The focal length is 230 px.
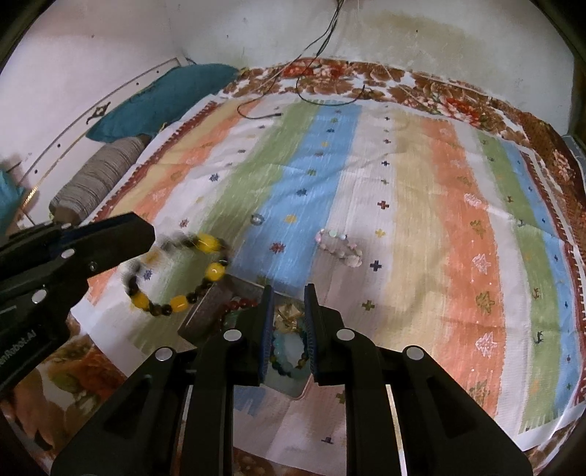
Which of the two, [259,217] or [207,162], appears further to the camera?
[207,162]

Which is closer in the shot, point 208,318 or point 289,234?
point 208,318

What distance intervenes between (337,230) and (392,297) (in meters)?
0.13

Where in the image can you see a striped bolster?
[99, 179]

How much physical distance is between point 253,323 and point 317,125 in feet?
1.83

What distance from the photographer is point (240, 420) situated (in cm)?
17.8

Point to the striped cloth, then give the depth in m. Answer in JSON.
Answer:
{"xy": [458, 220], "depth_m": 0.312}

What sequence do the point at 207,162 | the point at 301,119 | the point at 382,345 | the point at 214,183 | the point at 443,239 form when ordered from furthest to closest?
the point at 301,119, the point at 207,162, the point at 214,183, the point at 443,239, the point at 382,345

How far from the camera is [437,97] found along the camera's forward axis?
1.869ft

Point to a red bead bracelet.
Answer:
[238,306]

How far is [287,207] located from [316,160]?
5.36 inches

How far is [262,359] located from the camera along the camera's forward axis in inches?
2.81

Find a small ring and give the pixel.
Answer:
(257, 219)

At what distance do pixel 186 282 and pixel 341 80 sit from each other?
86.0cm

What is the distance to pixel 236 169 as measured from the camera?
0.45 meters

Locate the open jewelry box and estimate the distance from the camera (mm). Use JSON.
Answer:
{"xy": [282, 341], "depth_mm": 247}

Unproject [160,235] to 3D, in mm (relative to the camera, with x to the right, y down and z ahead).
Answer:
(-243, -6, 365)

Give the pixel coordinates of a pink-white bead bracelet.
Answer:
[339, 249]

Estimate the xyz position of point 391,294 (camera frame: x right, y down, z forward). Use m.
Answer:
(0.126, 0.071, 0.263)

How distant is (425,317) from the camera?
23.7cm

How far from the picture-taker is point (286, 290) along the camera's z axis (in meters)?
0.29

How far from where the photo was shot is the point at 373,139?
471 millimetres

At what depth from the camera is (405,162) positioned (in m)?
0.40
